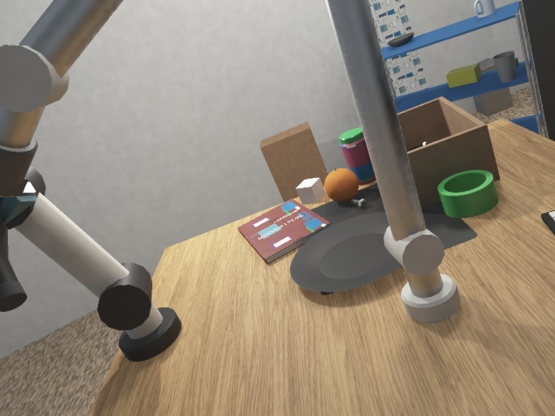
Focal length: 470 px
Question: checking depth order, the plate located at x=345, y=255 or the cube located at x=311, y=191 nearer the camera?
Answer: the plate

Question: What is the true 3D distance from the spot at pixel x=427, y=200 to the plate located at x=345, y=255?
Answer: about 21 cm

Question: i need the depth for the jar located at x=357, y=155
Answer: about 115 cm

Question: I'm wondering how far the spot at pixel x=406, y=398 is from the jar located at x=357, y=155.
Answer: about 68 cm

